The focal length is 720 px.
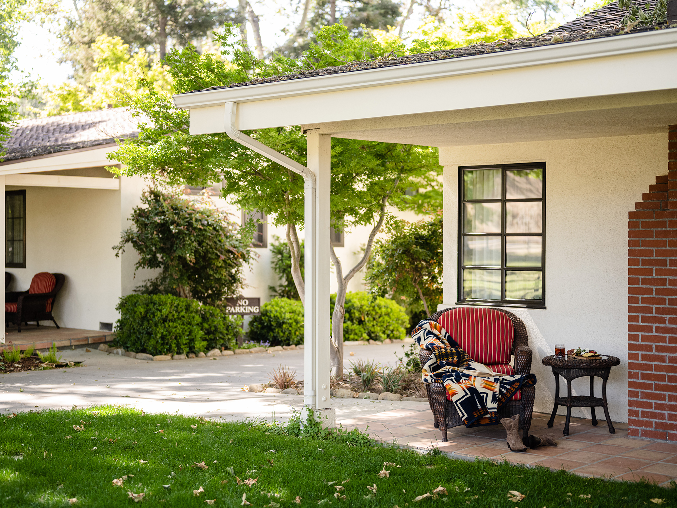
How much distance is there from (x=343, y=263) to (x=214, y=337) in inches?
205

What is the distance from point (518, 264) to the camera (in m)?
7.32

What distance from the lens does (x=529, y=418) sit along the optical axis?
227 inches

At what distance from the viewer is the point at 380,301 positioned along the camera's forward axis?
48.3 ft

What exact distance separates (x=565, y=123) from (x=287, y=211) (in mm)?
3330

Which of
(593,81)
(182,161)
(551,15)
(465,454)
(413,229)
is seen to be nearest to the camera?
(593,81)

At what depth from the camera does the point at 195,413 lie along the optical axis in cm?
707

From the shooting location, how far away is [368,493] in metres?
4.40

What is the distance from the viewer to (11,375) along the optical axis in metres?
9.17

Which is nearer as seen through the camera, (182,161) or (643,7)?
(643,7)

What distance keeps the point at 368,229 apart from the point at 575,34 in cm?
1176

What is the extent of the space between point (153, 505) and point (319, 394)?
2117 millimetres

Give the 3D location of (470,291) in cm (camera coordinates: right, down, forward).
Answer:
(139, 39, 763)

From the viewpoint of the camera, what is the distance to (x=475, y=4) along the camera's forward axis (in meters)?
24.9

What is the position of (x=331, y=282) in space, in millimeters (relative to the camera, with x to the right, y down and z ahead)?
(-142, 612, 15360)

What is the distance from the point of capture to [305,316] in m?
5.98

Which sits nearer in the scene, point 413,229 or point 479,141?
point 479,141

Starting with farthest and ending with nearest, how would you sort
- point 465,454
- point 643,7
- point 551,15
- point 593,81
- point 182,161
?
point 551,15 → point 182,161 → point 643,7 → point 465,454 → point 593,81

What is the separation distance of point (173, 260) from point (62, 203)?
9.38 feet

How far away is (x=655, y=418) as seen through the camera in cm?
587

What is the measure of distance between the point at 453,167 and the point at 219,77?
276 centimetres

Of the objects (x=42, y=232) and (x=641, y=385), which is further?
(x=42, y=232)

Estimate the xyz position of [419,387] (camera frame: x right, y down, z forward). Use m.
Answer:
(0.91, 1.50, 8.08)
